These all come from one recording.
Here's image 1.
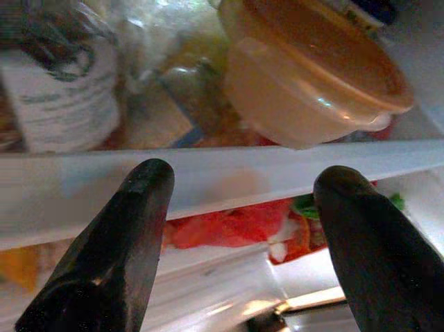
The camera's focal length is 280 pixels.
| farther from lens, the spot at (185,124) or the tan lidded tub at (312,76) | spot at (185,124) |
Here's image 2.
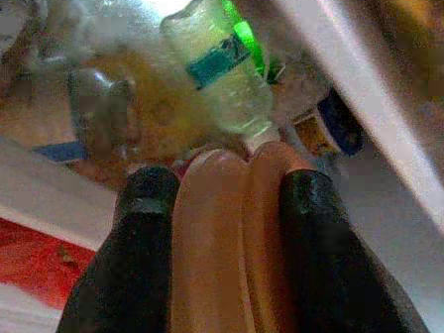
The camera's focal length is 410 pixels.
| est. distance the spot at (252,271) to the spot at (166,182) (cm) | 3.1 |
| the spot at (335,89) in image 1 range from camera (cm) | 11.7 |
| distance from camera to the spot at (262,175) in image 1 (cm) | 15.4 |
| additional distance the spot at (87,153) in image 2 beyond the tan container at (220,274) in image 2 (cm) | 25.2 |
